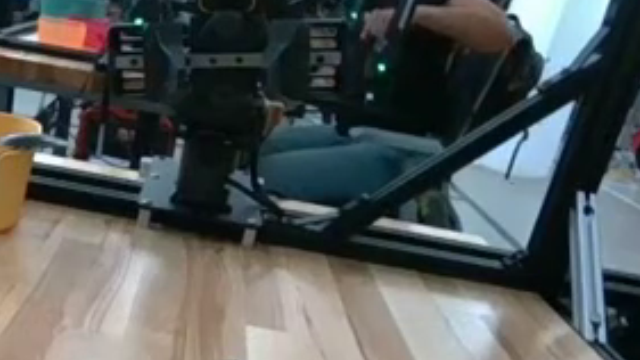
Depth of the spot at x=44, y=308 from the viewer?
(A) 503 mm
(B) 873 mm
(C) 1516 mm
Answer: A
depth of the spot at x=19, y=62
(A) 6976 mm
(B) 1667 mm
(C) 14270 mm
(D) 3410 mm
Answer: B
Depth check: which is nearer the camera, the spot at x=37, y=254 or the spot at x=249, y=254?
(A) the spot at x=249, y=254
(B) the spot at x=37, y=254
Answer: B
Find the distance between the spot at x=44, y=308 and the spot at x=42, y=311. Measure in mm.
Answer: 5 mm
